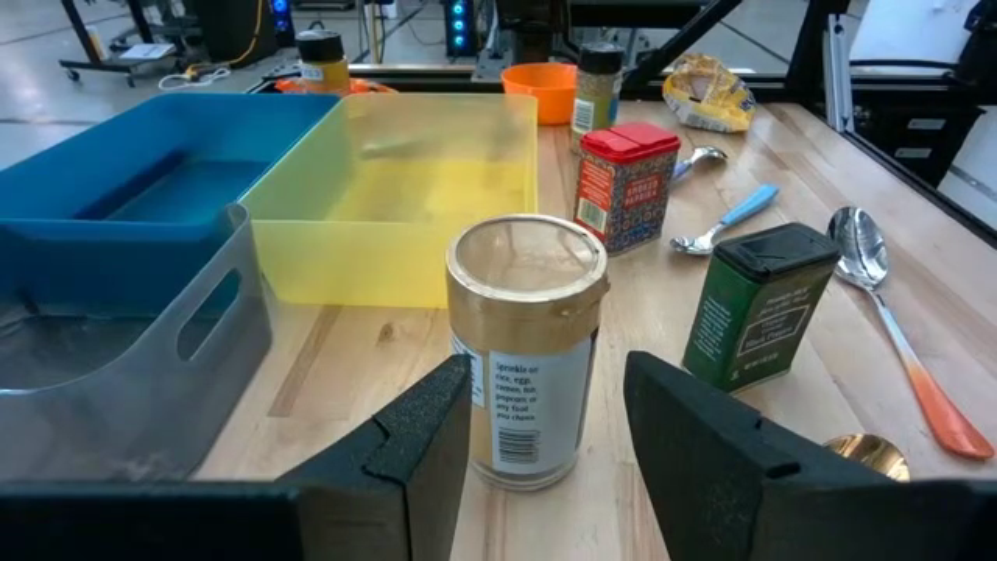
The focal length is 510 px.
| the green tin located at 759,304 sideways correction | 11.0 cm right |
| the red tin located at 623,187 lateral position vs fingertips | 7.3 cm right |
| TCP approach offset of the brown-lidded spice jar | 6.0 cm |
